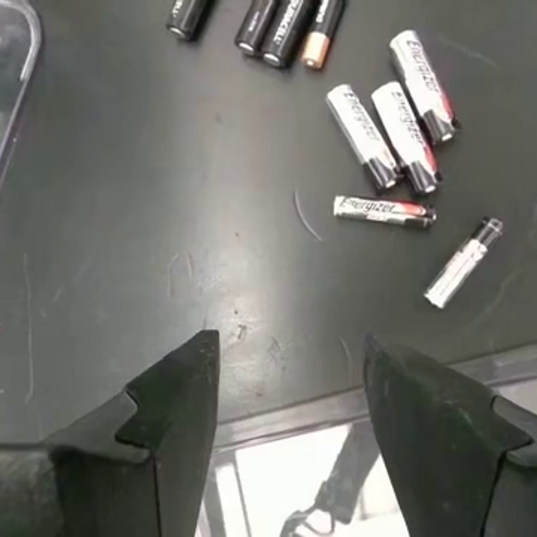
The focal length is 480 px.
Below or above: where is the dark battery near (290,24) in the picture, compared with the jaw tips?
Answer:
In the picture, the dark battery near (290,24) is above the jaw tips.
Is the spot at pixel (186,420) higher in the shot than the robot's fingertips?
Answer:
No.
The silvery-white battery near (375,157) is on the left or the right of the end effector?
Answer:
Easy: right.
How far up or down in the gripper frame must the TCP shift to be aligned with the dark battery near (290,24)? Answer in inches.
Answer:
It's 3.4 inches up in the gripper's frame.
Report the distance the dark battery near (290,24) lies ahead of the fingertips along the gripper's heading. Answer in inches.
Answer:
Roughly 5.8 inches.
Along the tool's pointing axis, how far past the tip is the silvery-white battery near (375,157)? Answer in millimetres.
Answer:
About 117 millimetres along the axis.
